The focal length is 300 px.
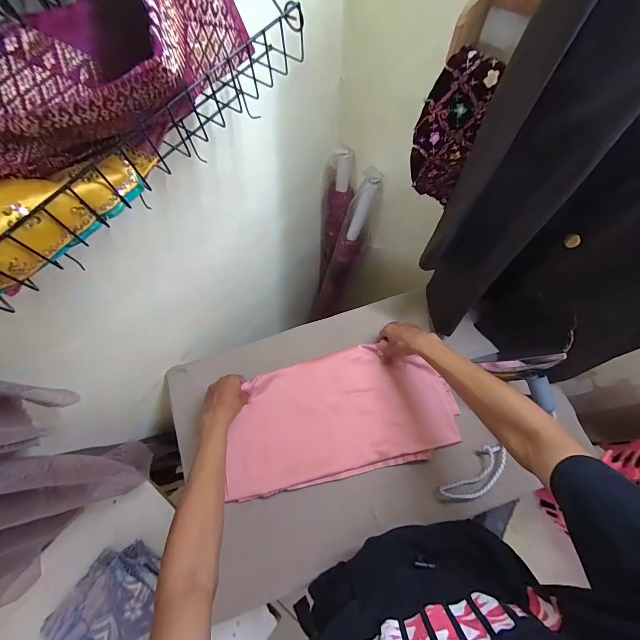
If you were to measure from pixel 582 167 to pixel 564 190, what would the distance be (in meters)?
0.030

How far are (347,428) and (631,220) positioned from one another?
0.544m

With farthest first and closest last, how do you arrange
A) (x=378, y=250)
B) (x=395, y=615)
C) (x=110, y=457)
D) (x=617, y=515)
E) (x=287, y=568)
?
(x=378, y=250)
(x=287, y=568)
(x=110, y=457)
(x=395, y=615)
(x=617, y=515)

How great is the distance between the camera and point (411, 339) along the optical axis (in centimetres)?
55.3

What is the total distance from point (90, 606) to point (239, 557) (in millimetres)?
313

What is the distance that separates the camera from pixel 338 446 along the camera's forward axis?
58.3 cm

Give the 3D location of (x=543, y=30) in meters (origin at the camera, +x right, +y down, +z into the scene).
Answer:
(0.218, -0.283, 0.295)

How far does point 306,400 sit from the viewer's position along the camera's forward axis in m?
0.605

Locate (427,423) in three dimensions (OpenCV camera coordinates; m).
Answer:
(0.218, 0.210, 0.613)

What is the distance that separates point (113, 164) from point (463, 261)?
520mm

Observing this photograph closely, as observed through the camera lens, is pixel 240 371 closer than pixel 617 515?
No

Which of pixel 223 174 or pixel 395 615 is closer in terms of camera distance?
pixel 395 615

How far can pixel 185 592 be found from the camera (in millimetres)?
304

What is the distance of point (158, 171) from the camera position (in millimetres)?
403

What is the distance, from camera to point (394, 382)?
0.642 metres

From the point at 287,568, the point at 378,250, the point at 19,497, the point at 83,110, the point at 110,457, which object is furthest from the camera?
the point at 378,250

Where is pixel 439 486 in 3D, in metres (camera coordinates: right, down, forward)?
(0.229, 0.318, 0.574)

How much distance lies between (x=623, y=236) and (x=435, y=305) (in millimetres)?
319

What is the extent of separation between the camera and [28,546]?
0.563m

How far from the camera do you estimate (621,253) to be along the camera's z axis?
0.442 metres

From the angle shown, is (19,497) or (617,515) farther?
(19,497)

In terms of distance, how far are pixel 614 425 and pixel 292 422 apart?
2.827 feet

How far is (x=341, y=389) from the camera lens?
24.17 inches
